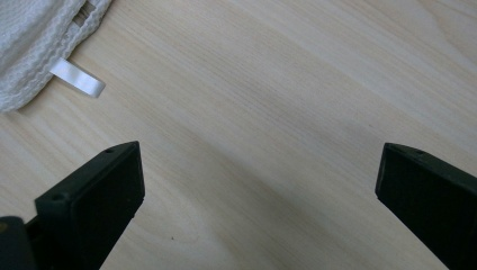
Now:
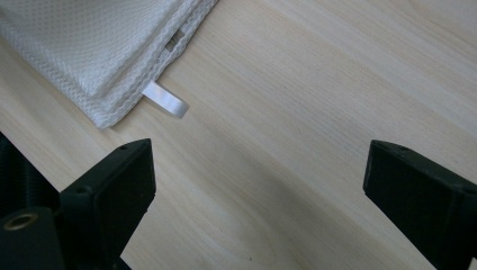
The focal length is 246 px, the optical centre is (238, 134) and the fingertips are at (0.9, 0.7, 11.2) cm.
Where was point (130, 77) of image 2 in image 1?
[32, 53]
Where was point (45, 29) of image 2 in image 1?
out of view
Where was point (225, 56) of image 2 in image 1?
[142, 31]
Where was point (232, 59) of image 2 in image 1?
[149, 33]
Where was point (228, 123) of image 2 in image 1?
[147, 100]
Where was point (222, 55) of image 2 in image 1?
[139, 30]
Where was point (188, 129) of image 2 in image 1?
[104, 109]
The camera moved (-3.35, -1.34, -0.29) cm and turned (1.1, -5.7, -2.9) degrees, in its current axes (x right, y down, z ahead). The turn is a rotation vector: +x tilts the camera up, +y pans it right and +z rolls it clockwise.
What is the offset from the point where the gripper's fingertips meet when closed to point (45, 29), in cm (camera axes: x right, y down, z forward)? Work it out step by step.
Match in image 1: out of view, so can't triangulate
Depth by eye ≈ 18.4 cm
Right of the camera ≈ -14.6 cm
Down from the camera ≈ -8.0 cm
From the fingertips = (right, down, depth) − fingertips = (-14.6, -8.0, 18.4) − (0.9, 0.7, 11.2) = (-15.5, -8.7, 7.2) cm
Is that point where the fingertips would close? no
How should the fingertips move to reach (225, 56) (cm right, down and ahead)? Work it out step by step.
Match in image 1: (142, 31)
Lens distortion: small
With the camera's turn undone = (142, 31) rotated by (-1.1, 5.7, 2.9) degrees = (175, 36)
Shift in x = 175 − 225 = -50 px
Pixels from centre = 175 − 238 = -63 px
Depth = (focal length × move right − pixels from centre × move ahead) / shift = (246 × (-3.35) − (-63) × (-0.29)) / (-50) = (-824.1 − 18.27) / (-50) = -842.37 / (-50) = 16.8 cm
Right of the camera = (x − centre x) × depth / focal length = (225 − 238) × 16.8 / 246 = -0.9 cm
Down from the camera = (y − centre y) × depth / focal length = (56 − 134) × 16.8 / 246 = -5.3 cm
From the fingertips = (right, down, depth) − fingertips = (-0.9, -5.3, 16.8) − (0.9, 0.7, 11.2) = (-1.8, -6.0, 5.6) cm
Is that point where the fingertips would close? no
